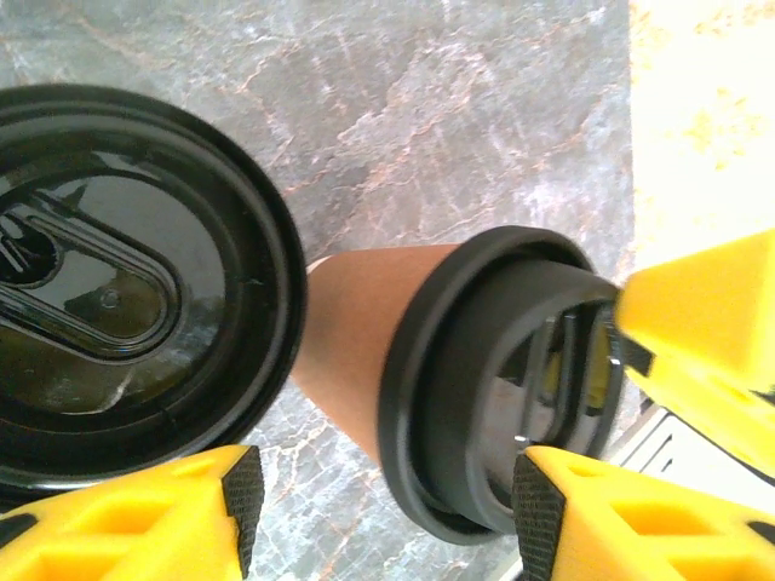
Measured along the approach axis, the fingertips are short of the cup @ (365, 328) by 4 centimetres.
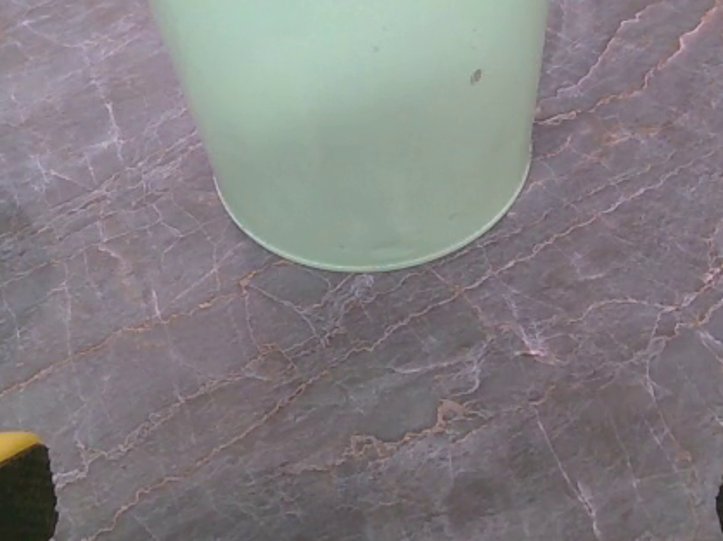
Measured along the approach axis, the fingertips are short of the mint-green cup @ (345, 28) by 7 centimetres.
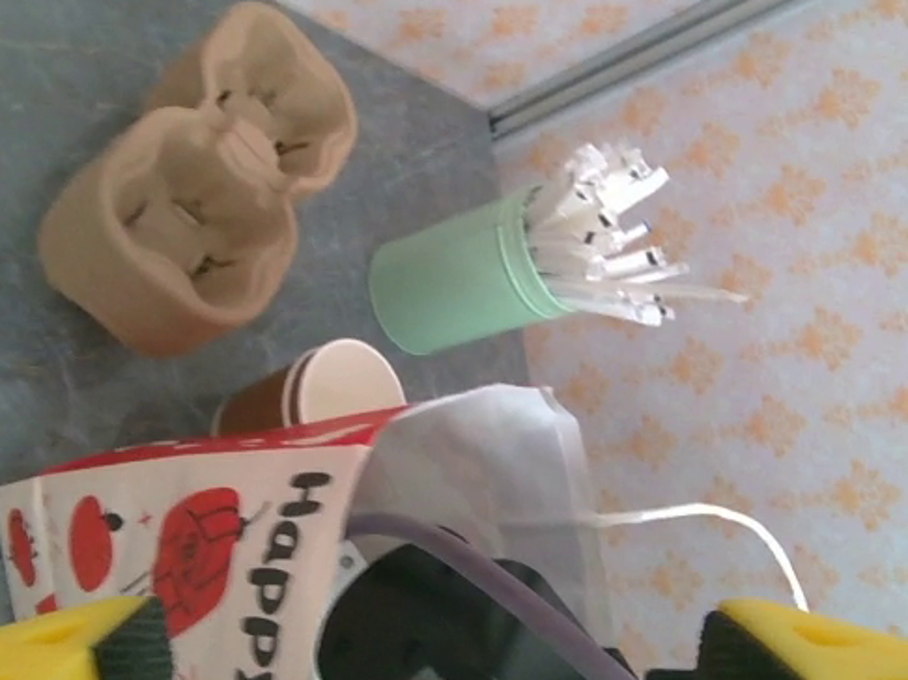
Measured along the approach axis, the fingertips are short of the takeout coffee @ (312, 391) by 30 centimetres.
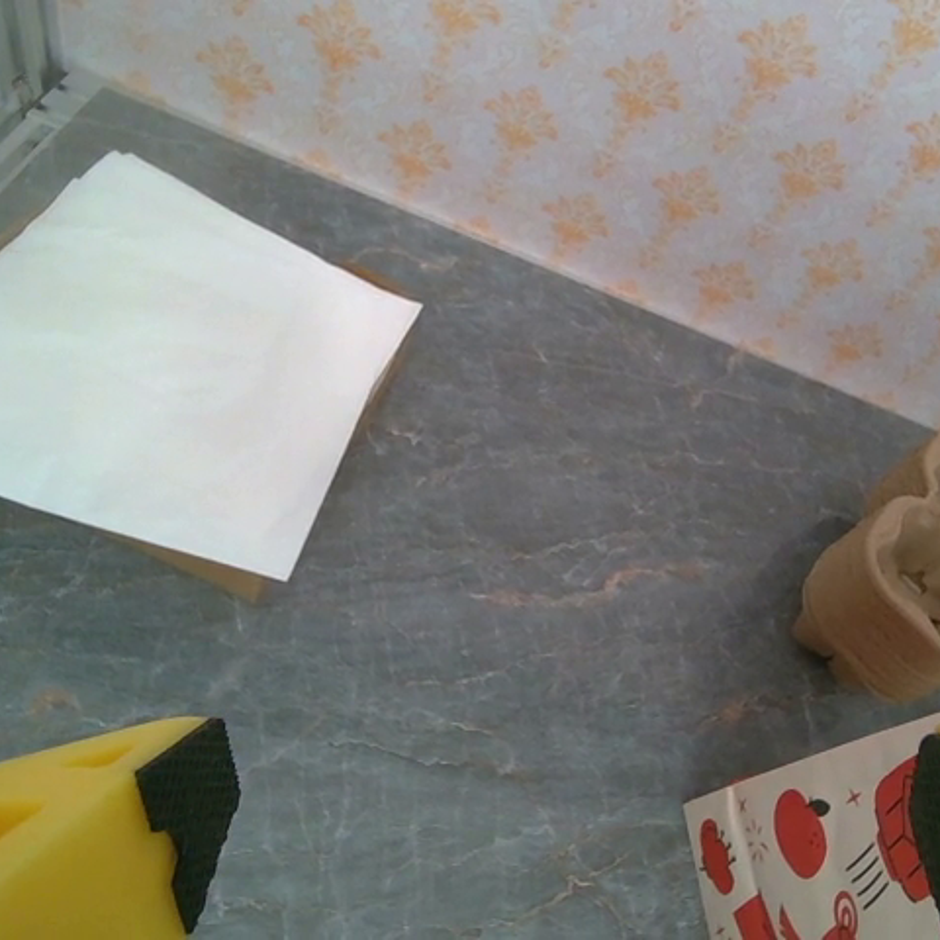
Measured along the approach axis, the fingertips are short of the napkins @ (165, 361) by 32 centimetres.
